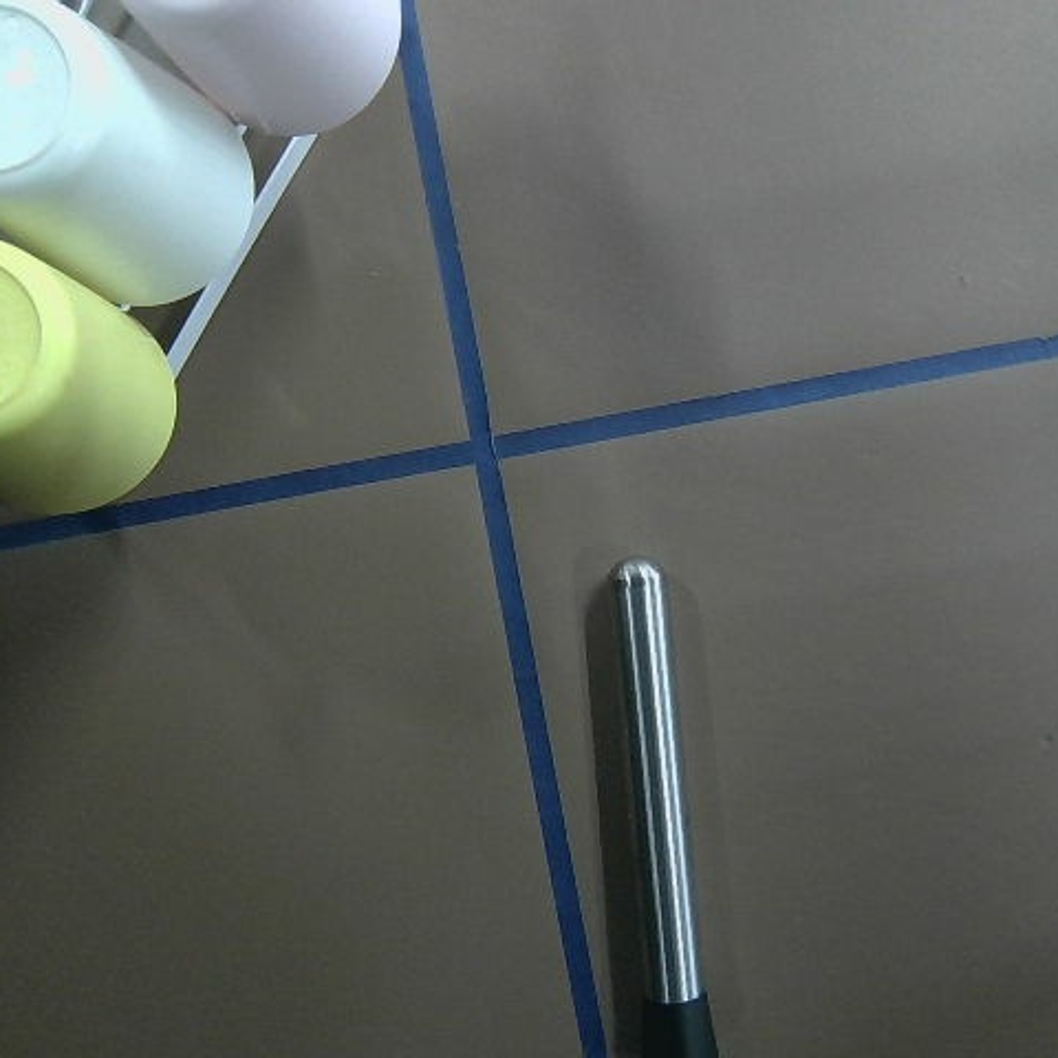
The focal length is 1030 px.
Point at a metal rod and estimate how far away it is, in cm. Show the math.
Pixel: (646, 655)
Edge pixels: (638, 559), (677, 1001)
Span in pixels = sqrt((677 - 638)**2 + (1001 - 559)**2) = 444 px
Actual span ~ 17.3 cm
Depth = focal length * actual span / span in pixels = 1030 * 17.3 / 444 = 40.1 cm
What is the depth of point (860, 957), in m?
0.420
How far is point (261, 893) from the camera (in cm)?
41.9
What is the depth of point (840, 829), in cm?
42.0
